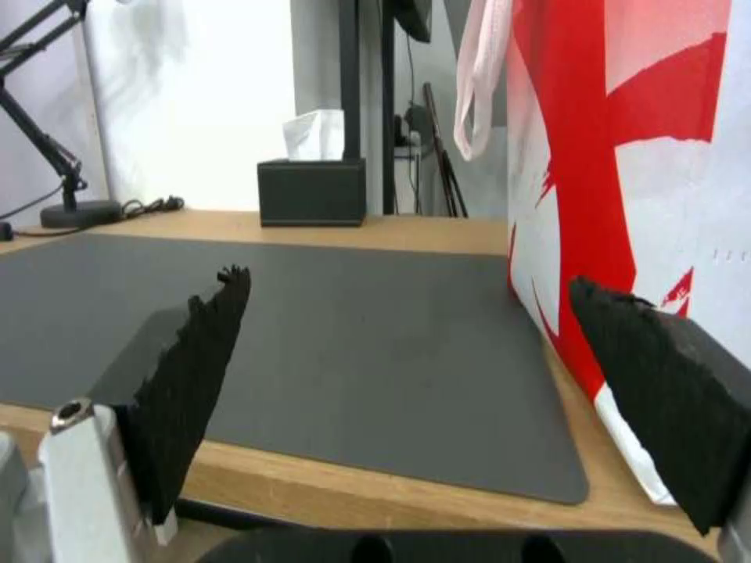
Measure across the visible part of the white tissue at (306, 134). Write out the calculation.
True span ≈ 12.0 cm
Edges: (284, 134), (343, 134)
Apparent span = 343 − 284 = 59 px
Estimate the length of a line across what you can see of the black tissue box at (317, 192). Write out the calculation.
True span ≈ 20.9 cm
Edges: (259, 193), (365, 192)
Apparent span = √((365 − 259)² + (193 − 192)²) = 106 px
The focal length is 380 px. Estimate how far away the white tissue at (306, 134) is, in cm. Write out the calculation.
Distance = focal length × true span ÷ apparent span = 380 × 12.0 ÷ 59 = 77.3 cm
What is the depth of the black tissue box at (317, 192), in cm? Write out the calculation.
Distance = focal length × true span ÷ apparent span = 380 × 20.9 ÷ 106 = 74.9 cm
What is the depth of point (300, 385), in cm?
29.8
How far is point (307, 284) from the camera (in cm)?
48.2
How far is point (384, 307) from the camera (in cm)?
41.8
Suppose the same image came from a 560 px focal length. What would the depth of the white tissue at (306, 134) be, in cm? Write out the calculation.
Distance = focal length × true span ÷ apparent span = 560 × 12.0 ÷ 59 = 113.9 cm
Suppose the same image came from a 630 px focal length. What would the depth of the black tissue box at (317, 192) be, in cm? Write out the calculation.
Distance = focal length × true span ÷ apparent span = 630 × 20.9 ÷ 106 = 124.2 cm
